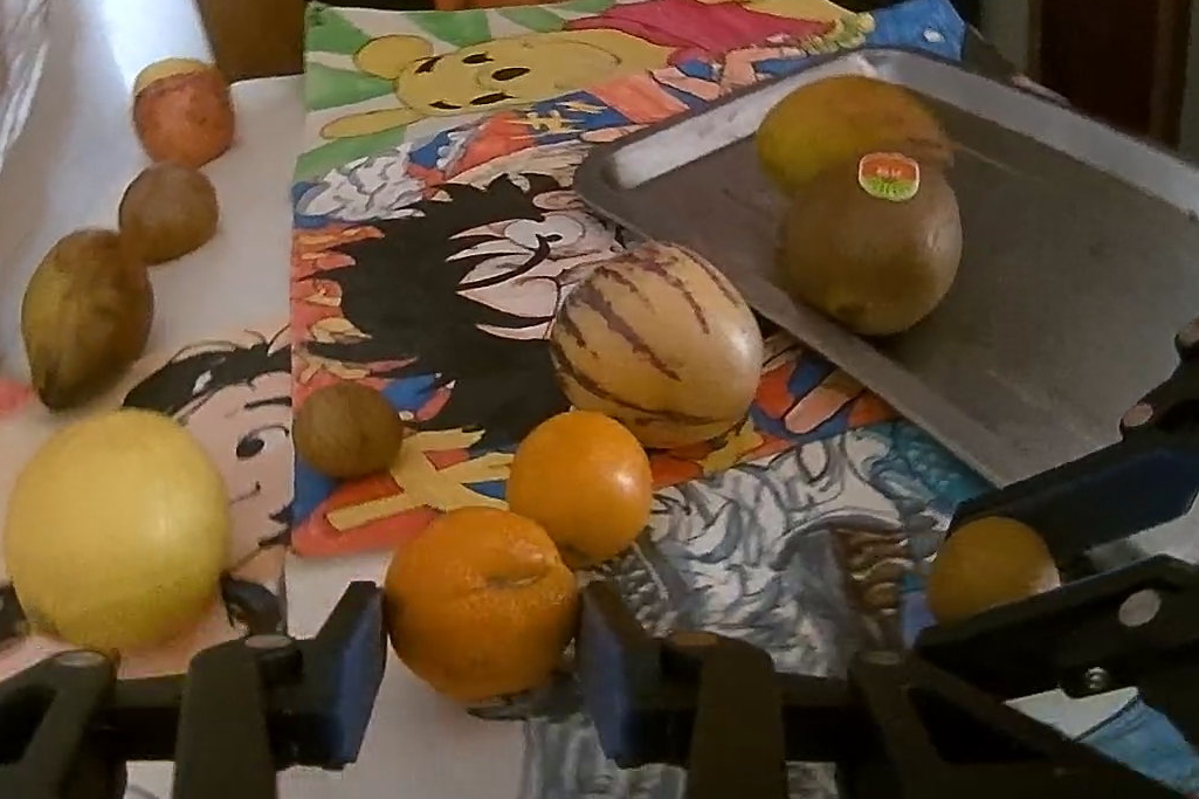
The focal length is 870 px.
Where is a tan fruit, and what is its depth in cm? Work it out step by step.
Location: (657, 345)
Opposite edges: (569, 294), (754, 394)
Size in pixels = √((754 − 569)² + (394 − 294)²) = 210 px
True size ≈ 5.1 cm
Depth = focal length × true size ÷ size in pixels = 870 × 5.1 ÷ 210 = 21.1 cm
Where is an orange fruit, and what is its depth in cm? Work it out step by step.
Location: (482, 593)
Opposite edges: (462, 509), (500, 695)
Size in pixels = √((500 − 462)² + (695 − 509)²) = 190 px
True size ≈ 3.4 cm
Depth = focal length × true size ÷ size in pixels = 870 × 3.4 ÷ 190 = 15.6 cm
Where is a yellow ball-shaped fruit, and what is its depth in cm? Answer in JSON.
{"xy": [118, 509], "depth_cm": 18.0}
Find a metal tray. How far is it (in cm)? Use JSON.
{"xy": [1100, 245], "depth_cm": 24.7}
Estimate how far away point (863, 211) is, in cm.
21.8
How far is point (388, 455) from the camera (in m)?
0.23
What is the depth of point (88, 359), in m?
0.28
